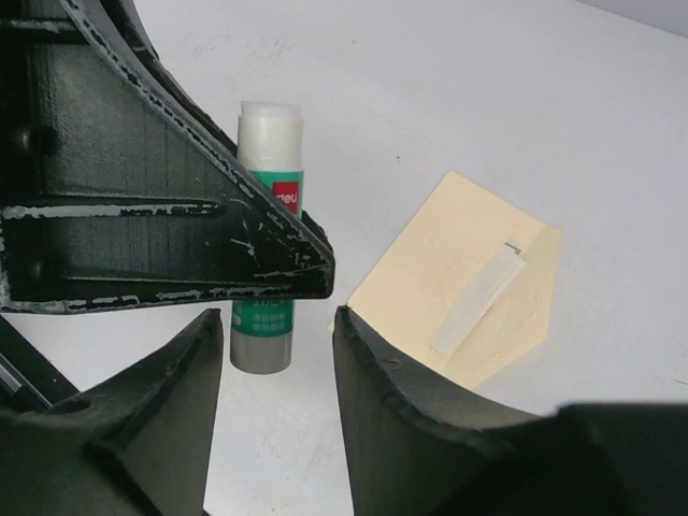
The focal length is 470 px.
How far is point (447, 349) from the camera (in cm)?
44.5
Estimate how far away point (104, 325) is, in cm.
51.4
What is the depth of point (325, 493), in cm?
42.2
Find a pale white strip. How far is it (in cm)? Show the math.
Position in the image: (478, 301)
Opposite edges: (435, 349), (517, 248)
Size in pixels = √((517 − 435)² + (349 − 248)²) = 130 px
Real size ≈ 13.3 cm
Depth = focal length × real size ÷ size in pixels = 470 × 13.3 ÷ 130 = 48.1 cm
